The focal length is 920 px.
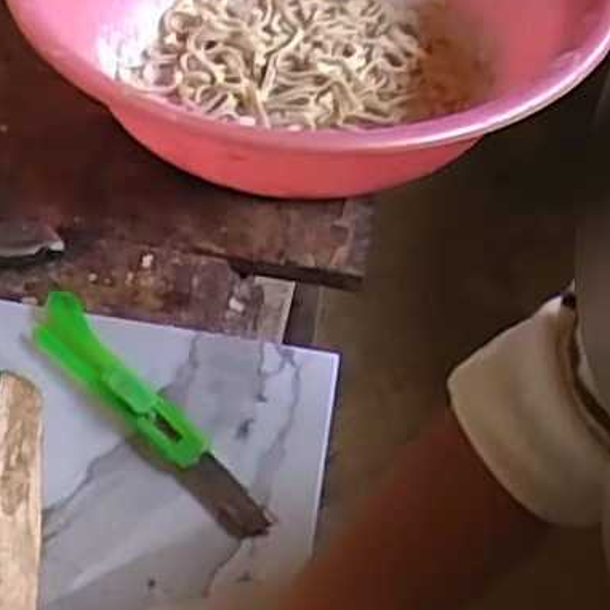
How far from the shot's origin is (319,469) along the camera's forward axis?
49.8cm

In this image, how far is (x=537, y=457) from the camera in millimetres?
384

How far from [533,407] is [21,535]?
0.818ft

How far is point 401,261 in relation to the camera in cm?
161.1

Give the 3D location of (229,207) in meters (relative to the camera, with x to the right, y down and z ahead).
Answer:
(-0.052, -0.067, 0.632)

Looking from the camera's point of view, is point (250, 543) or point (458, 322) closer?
point (250, 543)

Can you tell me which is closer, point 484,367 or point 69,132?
point 484,367

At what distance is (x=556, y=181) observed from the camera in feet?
5.886

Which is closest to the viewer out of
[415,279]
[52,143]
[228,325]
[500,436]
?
[500,436]

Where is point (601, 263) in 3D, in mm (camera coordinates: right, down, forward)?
(580, -83, 1922)

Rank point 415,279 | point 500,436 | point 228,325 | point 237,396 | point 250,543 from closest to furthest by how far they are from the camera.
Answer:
point 500,436 < point 250,543 < point 237,396 < point 228,325 < point 415,279

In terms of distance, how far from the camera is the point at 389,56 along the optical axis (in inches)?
28.44

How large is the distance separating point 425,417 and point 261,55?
100.7cm

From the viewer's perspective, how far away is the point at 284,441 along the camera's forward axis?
510 mm

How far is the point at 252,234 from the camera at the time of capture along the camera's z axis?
2.029 feet

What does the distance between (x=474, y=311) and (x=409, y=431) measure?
0.324 metres

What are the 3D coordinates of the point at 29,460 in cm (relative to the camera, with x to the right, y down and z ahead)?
(-14.5, 8.2, 47.3)

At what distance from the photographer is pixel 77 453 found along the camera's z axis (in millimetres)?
490

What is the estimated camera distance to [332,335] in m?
1.527

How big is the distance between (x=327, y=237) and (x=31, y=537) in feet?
0.926

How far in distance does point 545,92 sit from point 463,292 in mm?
1238

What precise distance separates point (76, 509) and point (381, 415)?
112.3 cm

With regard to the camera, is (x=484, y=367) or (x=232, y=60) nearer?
(x=484, y=367)
